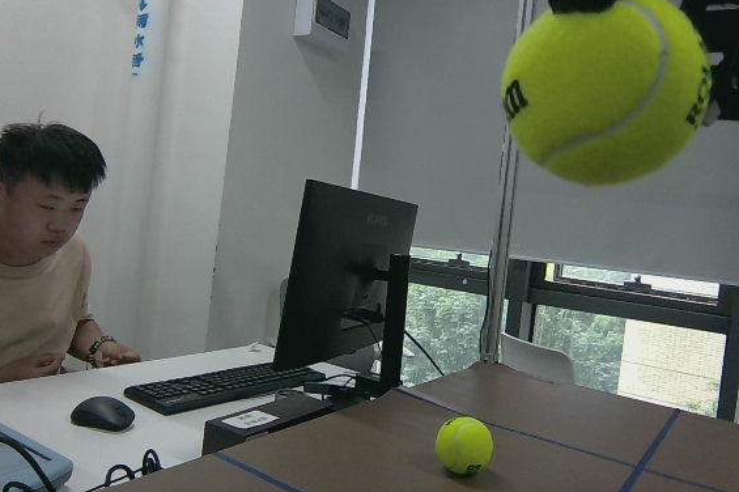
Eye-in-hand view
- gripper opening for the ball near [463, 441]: 6.7 centimeters
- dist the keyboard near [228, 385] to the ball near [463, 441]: 68.4 centimeters
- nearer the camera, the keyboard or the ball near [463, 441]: the ball
